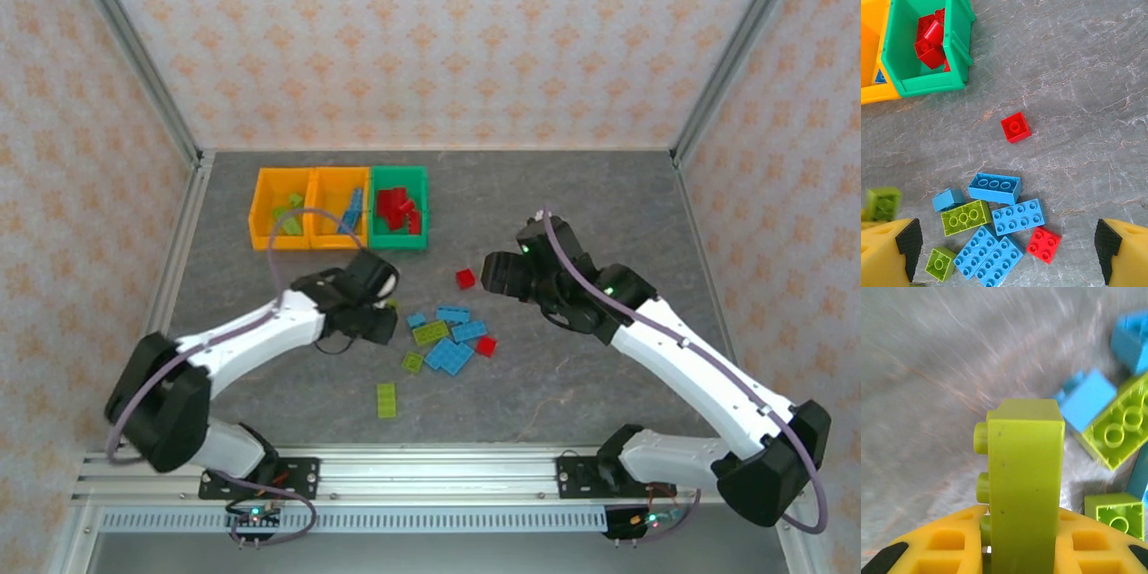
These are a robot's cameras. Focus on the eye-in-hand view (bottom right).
Query: depth of the upright lime lego at pixel (1024, 478)
Result: 56 mm
Query: What is the distance between the upright lime lego at pixel (1024, 478) and pixel (952, 543), measured point to point?
Result: 31 mm
Query: Could you estimate how far pixel (907, 475) is from the camera?
Result: 159 mm
Query: From the camera, how far is pixel (901, 385)?
Result: 156 mm
Query: What's the distance from my viewpoint to pixel (1053, 340)?
Result: 160 mm
Query: Kindly provide the distance between pixel (907, 475) and pixel (954, 505).
Result: 37 mm
Query: Depth of pixel (954, 505) from the viewer?
Result: 162 mm
Query: How far into the scene is pixel (952, 543), counting from the camera?
Result: 68 mm
